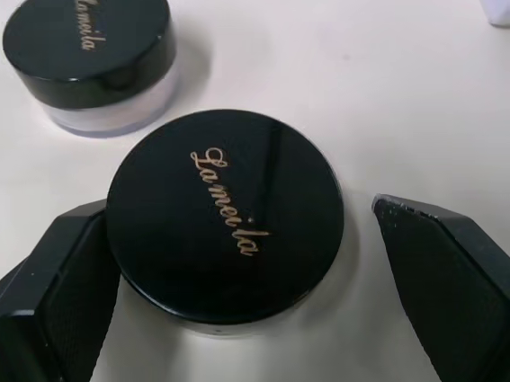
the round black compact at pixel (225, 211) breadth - 5.1 centimeters
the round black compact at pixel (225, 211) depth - 7.7 centimeters
